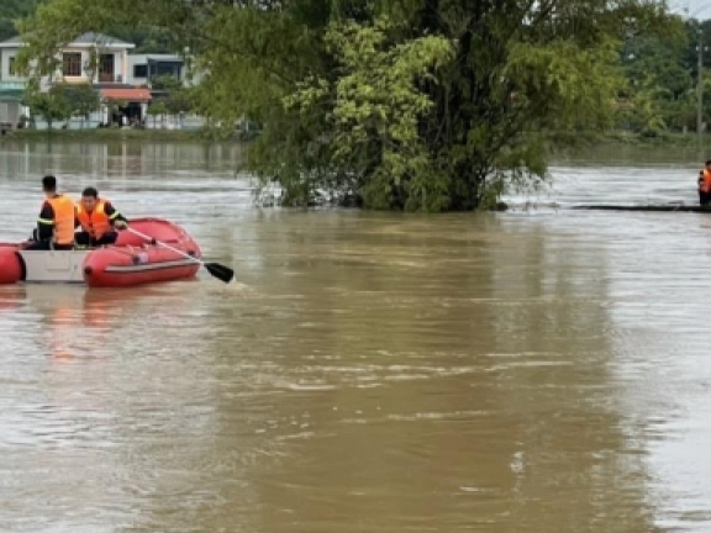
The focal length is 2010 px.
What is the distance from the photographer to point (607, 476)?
37.6 ft

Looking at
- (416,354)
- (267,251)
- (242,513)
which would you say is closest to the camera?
(242,513)

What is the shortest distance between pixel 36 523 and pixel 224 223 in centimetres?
2574

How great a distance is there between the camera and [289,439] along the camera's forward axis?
41.3 feet

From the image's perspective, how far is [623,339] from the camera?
1817cm

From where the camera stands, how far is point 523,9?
39011 millimetres

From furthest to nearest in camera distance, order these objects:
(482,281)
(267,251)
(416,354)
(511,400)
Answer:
(267,251)
(482,281)
(416,354)
(511,400)

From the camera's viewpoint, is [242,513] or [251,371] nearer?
[242,513]

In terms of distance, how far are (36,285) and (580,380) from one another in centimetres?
883

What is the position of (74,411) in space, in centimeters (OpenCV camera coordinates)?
(-192, 99, 1370)

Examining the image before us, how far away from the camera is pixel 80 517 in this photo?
1022 centimetres

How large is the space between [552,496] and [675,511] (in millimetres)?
717

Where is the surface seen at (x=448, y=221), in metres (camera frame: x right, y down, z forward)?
(1.67, -0.81, 36.05)

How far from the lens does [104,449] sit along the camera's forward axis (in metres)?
12.2

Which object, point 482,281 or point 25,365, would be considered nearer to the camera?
point 25,365

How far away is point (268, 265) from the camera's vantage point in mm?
26170

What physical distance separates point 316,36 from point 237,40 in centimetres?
158

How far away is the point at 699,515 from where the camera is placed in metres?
10.4

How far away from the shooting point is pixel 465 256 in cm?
2829

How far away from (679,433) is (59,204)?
1111cm

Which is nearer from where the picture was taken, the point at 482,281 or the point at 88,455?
the point at 88,455

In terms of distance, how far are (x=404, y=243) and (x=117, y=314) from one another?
10.8 metres

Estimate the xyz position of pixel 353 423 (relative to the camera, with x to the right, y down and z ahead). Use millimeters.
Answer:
(-13, 1027, 13206)
